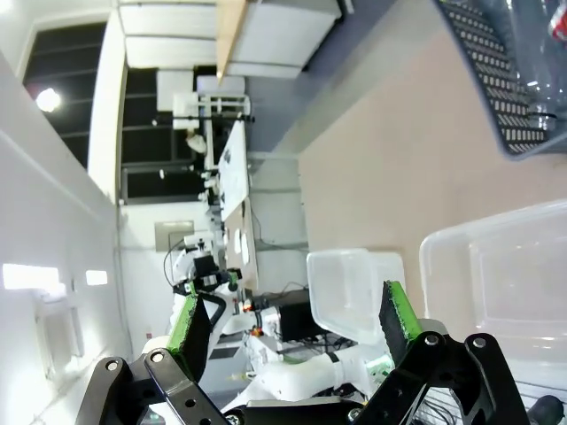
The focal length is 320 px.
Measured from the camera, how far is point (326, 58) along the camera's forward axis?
2326 mm

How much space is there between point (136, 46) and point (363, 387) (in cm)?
583.5

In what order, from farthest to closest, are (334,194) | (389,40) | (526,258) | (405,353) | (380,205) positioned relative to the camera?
(389,40) > (334,194) > (380,205) > (526,258) > (405,353)

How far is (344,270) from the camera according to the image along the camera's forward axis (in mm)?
925

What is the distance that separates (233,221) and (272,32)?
1.528 metres

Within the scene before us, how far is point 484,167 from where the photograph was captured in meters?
0.448

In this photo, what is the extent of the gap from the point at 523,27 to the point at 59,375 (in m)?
3.317

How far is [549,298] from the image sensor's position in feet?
1.105

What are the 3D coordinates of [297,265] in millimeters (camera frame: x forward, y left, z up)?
(3048, -126, -436)

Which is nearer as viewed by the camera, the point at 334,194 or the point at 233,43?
the point at 334,194

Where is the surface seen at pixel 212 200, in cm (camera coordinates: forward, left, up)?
(484.7, 110.0, 28.9)

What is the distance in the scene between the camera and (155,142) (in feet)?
16.376

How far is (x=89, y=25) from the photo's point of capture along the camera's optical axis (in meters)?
4.228

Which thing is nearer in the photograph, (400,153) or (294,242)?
(400,153)

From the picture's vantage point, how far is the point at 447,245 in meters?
0.538

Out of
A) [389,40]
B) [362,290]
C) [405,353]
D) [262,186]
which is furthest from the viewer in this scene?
[262,186]

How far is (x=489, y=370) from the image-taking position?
0.252 ft

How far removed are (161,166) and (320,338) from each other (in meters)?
4.026

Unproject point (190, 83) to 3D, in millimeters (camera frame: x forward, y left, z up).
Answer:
(5321, 1703, 2463)

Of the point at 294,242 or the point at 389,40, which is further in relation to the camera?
the point at 294,242

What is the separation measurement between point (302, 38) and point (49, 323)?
317.5 cm

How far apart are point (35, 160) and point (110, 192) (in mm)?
2016

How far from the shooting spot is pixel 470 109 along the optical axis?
45.8cm
